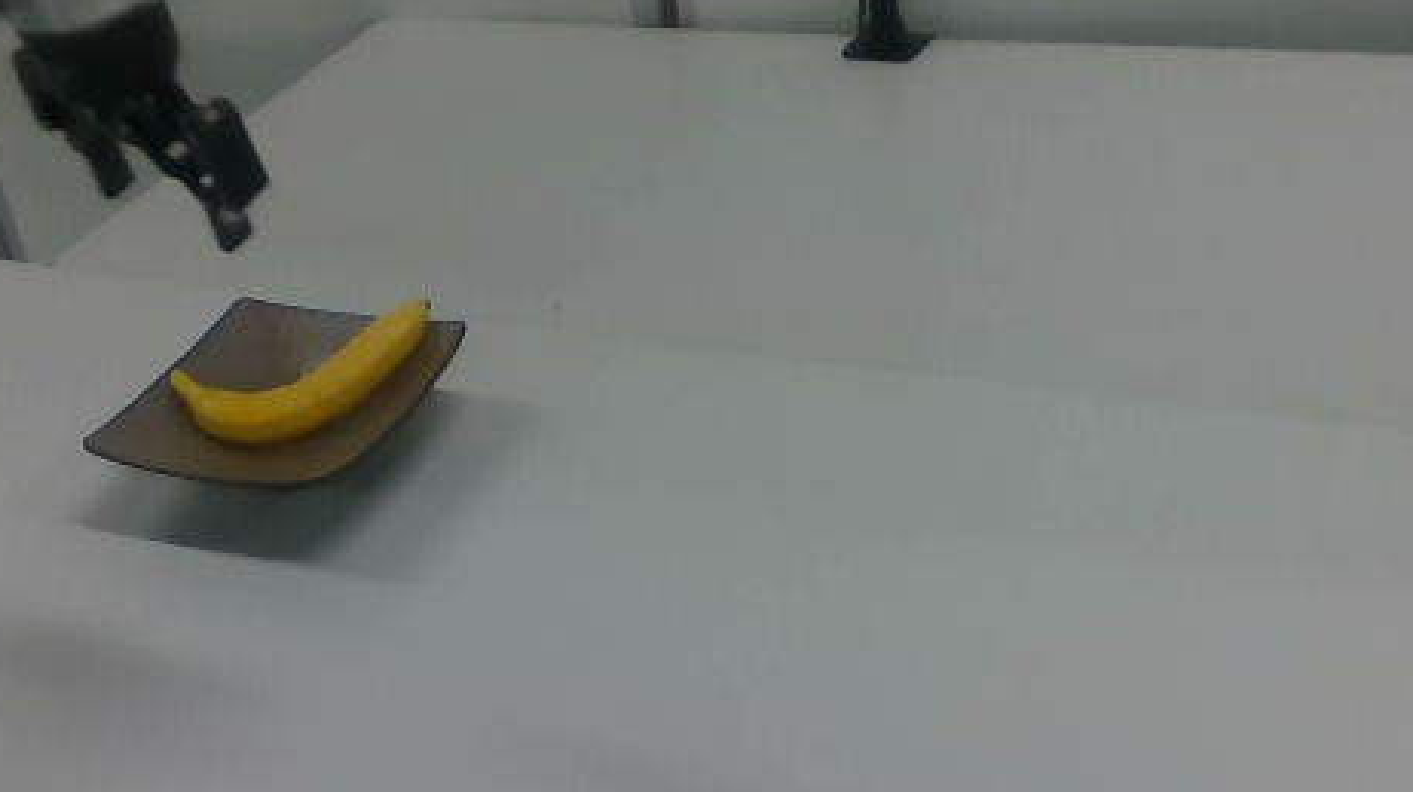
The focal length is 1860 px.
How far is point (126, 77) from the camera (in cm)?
94.3
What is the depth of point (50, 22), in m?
0.90
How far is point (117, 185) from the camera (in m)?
1.08
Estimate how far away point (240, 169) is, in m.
1.00
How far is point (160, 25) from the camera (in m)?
0.95
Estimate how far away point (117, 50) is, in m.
0.93
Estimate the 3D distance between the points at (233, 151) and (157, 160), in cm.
4.5
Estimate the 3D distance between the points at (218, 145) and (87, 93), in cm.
7.0
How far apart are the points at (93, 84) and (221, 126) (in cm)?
6.7
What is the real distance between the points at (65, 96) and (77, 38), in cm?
4.2
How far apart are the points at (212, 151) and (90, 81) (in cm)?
6.9
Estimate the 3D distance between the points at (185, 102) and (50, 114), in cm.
11.2
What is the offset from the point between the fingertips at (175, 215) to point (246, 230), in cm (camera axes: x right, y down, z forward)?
4.7, 1.2, -3.0
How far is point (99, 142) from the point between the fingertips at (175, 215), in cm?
5.8
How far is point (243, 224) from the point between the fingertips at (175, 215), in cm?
5.9
